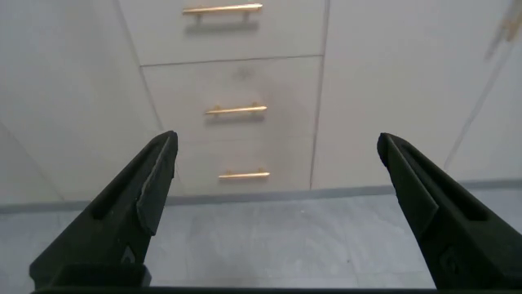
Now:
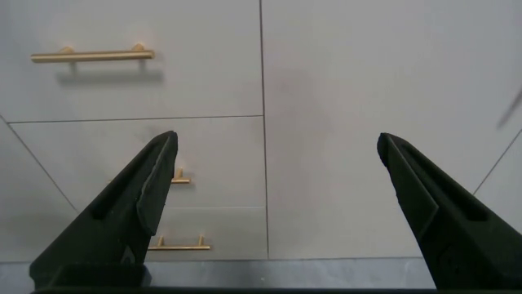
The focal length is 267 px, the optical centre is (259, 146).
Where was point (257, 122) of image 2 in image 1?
[317, 61]
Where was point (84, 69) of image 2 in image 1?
[205, 20]
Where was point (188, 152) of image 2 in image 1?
[263, 87]
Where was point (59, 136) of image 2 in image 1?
[175, 77]
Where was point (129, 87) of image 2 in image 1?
[233, 34]
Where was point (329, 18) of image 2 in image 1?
out of view
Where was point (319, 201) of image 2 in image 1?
[353, 129]
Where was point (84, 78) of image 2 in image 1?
[205, 29]
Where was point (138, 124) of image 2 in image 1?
[233, 64]
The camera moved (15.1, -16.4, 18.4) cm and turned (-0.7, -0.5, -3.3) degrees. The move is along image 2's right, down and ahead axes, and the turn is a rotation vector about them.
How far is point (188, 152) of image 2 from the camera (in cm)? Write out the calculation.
Match in image 1: (263, 87)
Lens distortion: small
With the camera's turn undone = (263, 87) rotated by (0.7, 0.5, 3.3) degrees = (269, 84)
Parallax in x = 269 − 188 = 81 px
Pixels from centre = 269 − 259 = 10 px
Depth = (focal length × move right − pixels from centre × move ahead) ÷ parallax = (267 × 15.1 − 10 × 18.4) ÷ 81 = (4031.7 − 184) ÷ 81 = 3847.7 ÷ 81 = 47.5 cm
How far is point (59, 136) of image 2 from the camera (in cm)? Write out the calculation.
Match in image 1: (175, 77)
Lens distortion: small
With the camera's turn undone = (175, 77) rotated by (0.7, 0.5, 3.3) degrees = (181, 69)
Parallax in x = 181 − 59 = 122 px
Pixels from centre = 181 − 259 = -78 px
Depth = (focal length × move right − pixels from centre × move ahead) ÷ parallax = (267 × 15.1 − (-78) × 18.4) ÷ 122 = (4031.7 − (-1435.2)) ÷ 122 = 5466.9 ÷ 122 = 44.8 cm
